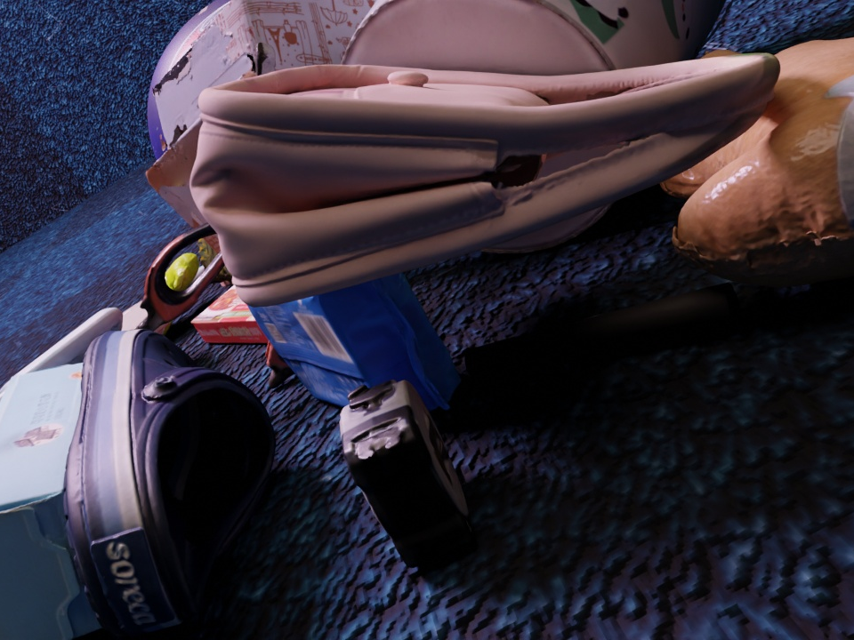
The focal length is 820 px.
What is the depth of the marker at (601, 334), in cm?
38.7
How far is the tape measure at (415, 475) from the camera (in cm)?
34.1
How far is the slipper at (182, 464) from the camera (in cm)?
43.2
